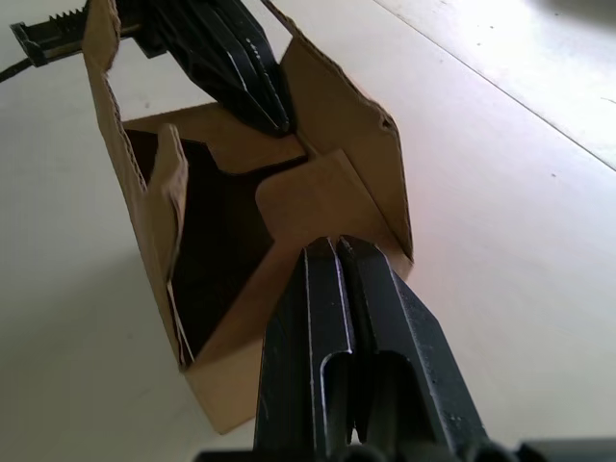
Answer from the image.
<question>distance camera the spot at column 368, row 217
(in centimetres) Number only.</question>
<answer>11.4</answer>
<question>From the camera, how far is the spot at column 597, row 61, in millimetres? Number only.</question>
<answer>264</answer>
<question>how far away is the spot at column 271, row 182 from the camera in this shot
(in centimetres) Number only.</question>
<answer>11.8</answer>
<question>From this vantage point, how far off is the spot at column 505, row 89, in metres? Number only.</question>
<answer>0.248</answer>
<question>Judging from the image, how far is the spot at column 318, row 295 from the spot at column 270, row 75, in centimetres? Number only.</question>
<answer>9.3</answer>
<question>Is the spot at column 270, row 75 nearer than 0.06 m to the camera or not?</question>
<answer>no</answer>
